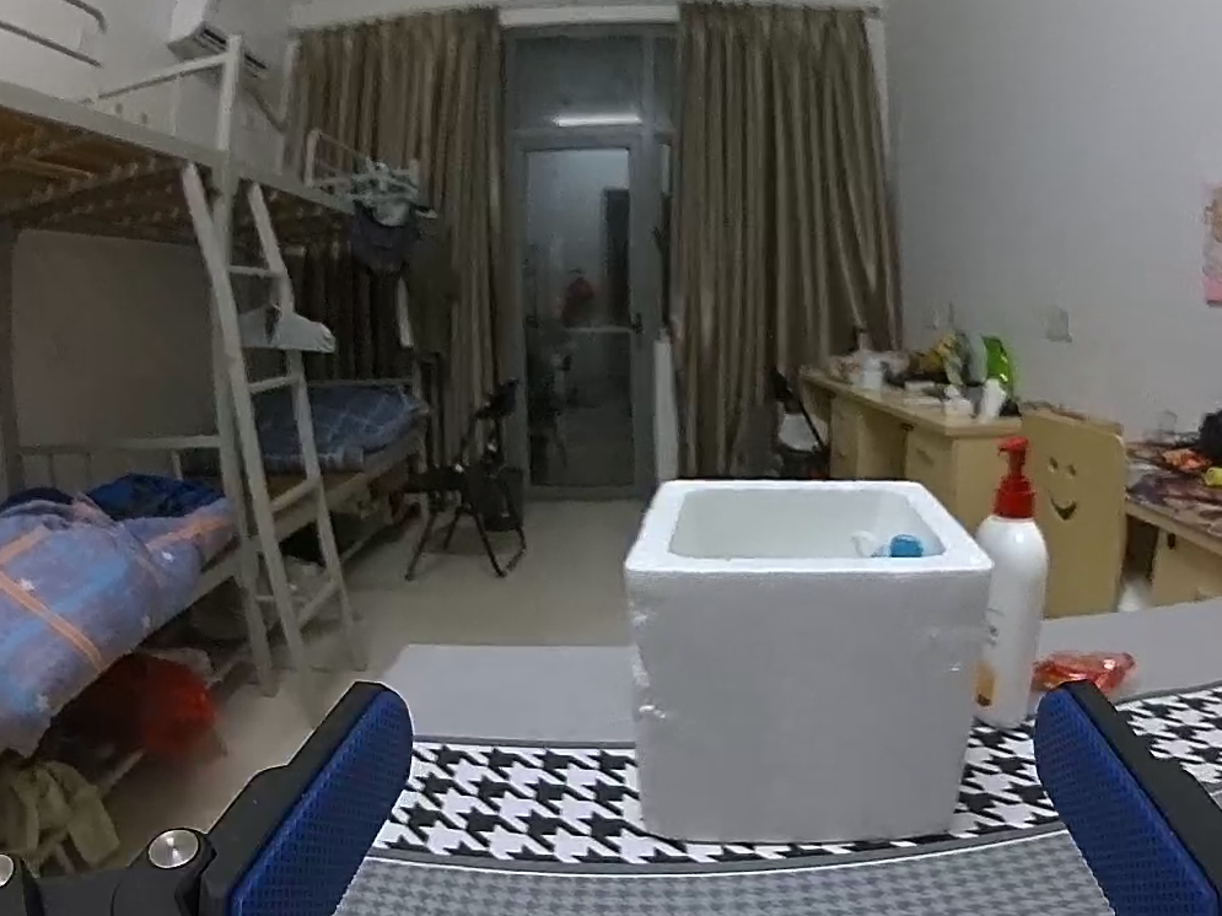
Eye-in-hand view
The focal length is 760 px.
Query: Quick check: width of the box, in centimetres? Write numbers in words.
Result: Sixteen centimetres
